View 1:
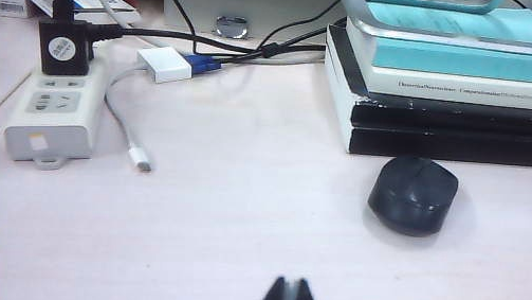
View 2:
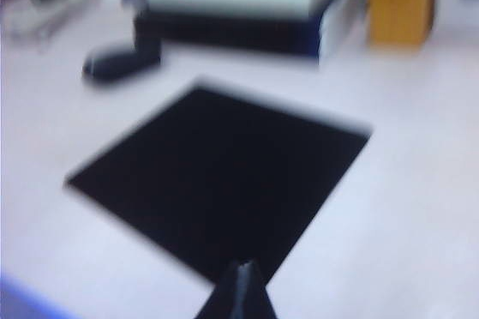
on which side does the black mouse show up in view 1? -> right
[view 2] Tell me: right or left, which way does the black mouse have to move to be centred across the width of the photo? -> right
